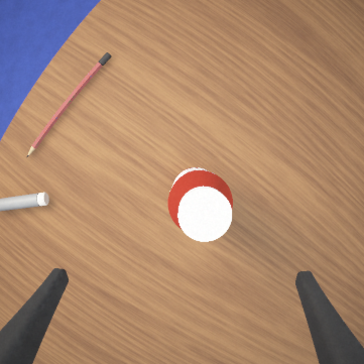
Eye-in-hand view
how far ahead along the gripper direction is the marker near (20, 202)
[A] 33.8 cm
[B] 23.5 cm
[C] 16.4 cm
[C] 16.4 cm
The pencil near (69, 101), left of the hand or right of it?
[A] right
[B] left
[B] left
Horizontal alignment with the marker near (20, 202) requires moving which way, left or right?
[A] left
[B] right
[A] left
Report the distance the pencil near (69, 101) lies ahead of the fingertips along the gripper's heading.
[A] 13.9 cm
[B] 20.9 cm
[B] 20.9 cm
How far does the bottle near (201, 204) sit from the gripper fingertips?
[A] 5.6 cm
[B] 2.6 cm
[A] 5.6 cm
